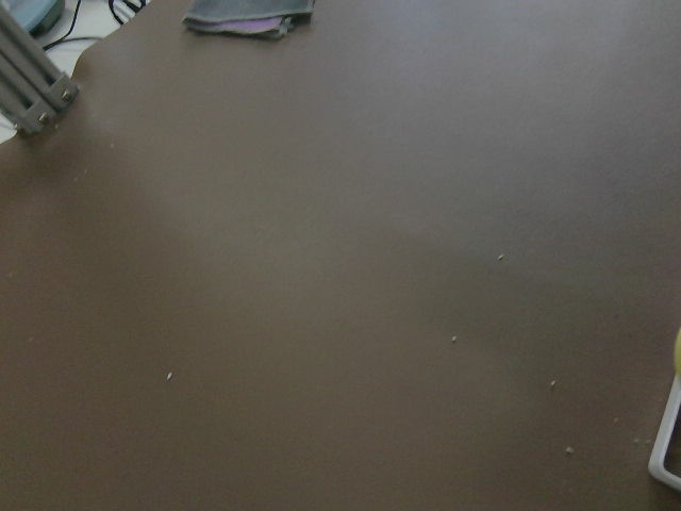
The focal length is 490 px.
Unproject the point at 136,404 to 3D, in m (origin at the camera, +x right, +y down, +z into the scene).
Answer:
(-0.129, 0.092, 0.313)

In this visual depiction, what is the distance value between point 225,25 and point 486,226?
14.39 inches

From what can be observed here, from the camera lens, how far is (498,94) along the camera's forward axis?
0.402 m

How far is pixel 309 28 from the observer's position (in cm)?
50.8

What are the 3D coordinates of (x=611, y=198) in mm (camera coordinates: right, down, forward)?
(179, -40, 327)

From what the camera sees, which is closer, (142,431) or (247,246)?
(142,431)

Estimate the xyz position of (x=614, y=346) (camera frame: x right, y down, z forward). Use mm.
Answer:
(152, 49, 274)

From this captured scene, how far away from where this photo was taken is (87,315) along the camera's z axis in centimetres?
35.9

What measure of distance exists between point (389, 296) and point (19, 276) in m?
0.296

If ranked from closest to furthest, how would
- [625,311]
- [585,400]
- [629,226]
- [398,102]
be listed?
1. [585,400]
2. [625,311]
3. [629,226]
4. [398,102]

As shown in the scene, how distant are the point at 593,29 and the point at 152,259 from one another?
1.351 feet

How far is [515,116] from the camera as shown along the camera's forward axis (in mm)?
385

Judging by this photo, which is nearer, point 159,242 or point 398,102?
point 159,242

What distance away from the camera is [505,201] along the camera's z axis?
1.123ft

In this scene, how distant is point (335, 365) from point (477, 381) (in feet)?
0.273

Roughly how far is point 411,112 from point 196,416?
28.4cm

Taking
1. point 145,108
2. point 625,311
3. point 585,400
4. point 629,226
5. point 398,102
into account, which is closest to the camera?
point 585,400

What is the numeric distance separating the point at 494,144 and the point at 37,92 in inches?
16.59

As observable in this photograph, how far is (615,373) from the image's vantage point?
0.267 m

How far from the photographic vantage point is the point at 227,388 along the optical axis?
12.10 inches

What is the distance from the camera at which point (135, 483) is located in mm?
285

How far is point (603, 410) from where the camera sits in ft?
0.848

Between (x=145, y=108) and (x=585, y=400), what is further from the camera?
(x=145, y=108)
